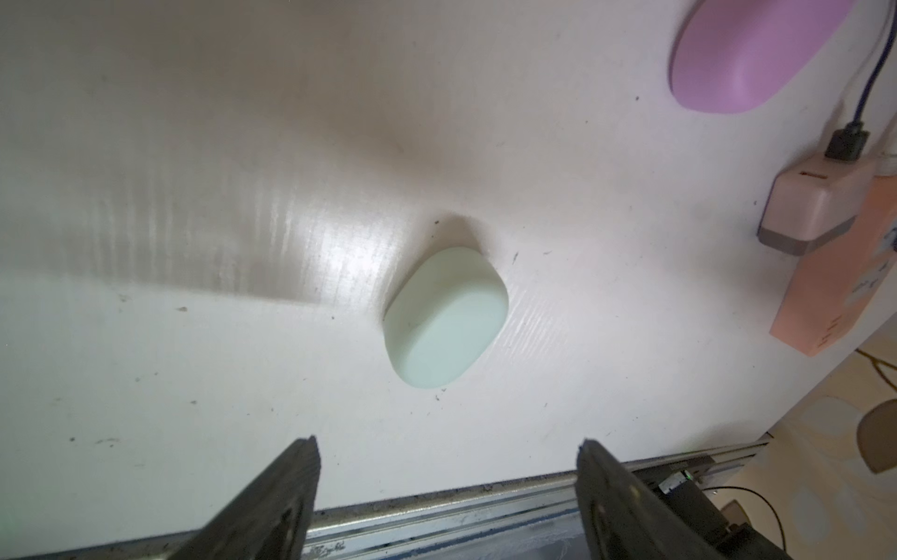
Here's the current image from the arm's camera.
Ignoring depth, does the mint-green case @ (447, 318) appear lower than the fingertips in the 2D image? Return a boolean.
False

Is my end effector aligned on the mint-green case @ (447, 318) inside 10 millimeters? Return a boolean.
False

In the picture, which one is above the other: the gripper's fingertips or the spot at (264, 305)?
The spot at (264, 305)

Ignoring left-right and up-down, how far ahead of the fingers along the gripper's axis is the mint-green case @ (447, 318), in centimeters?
3.7

